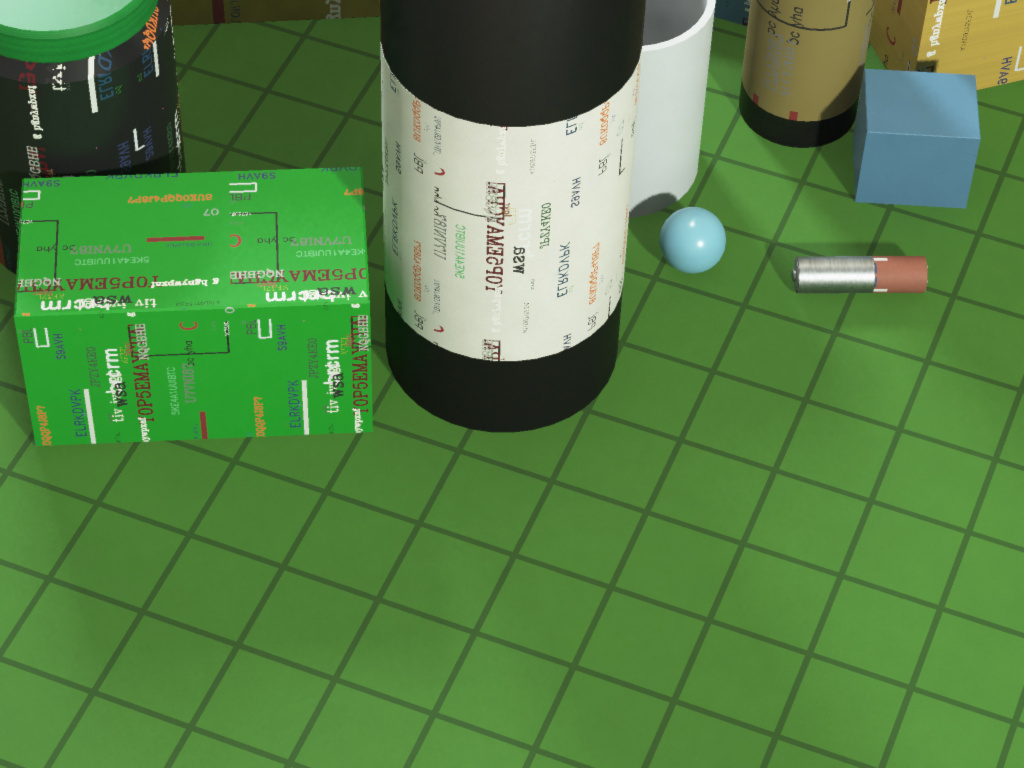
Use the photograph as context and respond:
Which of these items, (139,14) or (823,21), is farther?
(823,21)

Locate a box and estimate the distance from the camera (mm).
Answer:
(194, 305), 939 mm

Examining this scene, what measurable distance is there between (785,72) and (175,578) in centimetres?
32.1

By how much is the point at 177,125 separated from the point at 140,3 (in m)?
0.07

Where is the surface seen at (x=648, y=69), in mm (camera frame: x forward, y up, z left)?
(1014, 118, -51)

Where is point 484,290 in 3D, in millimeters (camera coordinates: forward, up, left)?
(941, 32, 10)

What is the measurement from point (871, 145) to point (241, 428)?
0.27m

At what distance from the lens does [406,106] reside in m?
0.90

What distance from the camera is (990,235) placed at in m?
1.07

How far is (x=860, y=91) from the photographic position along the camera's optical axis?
3.561 feet

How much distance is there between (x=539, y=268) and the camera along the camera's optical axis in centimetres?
93.4

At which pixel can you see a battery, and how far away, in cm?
(860, 274), 103.8 cm

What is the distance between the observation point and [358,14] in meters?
1.14

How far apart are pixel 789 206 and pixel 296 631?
28.1 cm

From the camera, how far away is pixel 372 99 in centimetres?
111.4

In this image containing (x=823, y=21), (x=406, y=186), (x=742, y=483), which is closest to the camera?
(x=406, y=186)

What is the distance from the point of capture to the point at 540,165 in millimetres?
896

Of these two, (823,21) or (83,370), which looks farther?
(823,21)

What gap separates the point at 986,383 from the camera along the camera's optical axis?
102.0 centimetres
